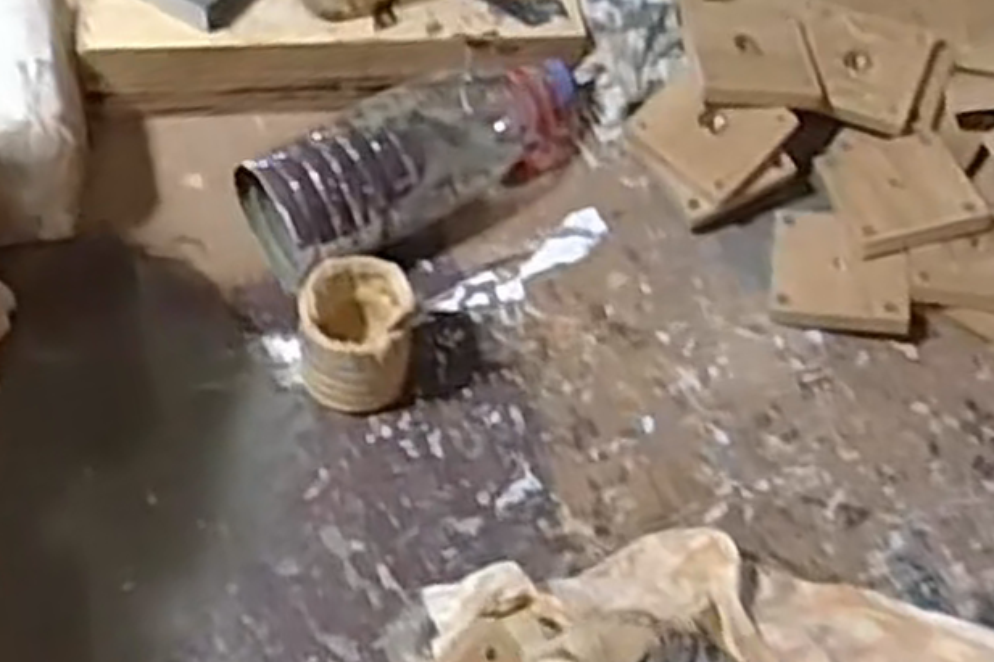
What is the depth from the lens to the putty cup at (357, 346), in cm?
71.9
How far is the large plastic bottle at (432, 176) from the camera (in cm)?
81.2
